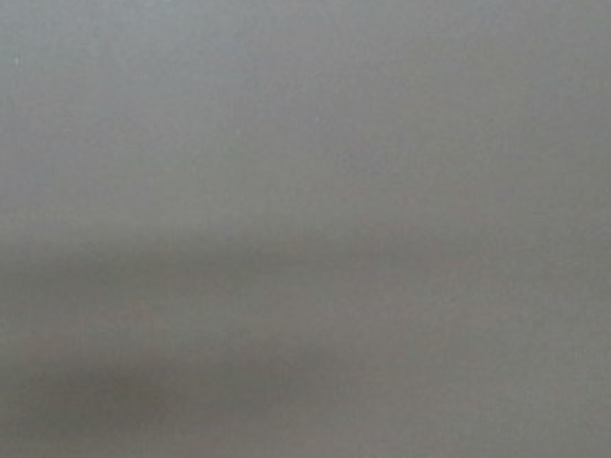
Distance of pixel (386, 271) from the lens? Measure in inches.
24.4 in

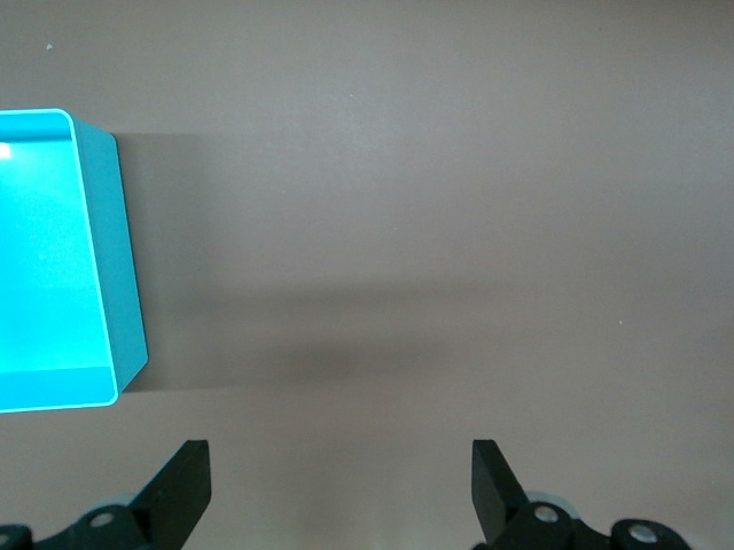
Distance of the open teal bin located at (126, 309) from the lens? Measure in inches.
21.2 in

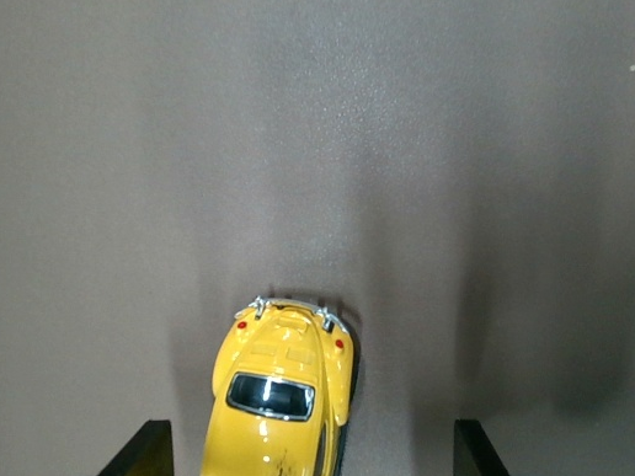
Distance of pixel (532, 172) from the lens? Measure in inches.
5.9 in

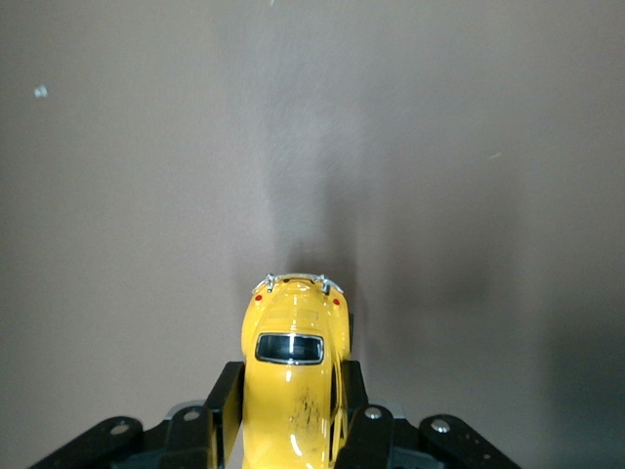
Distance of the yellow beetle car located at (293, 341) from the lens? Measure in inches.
5.6 in

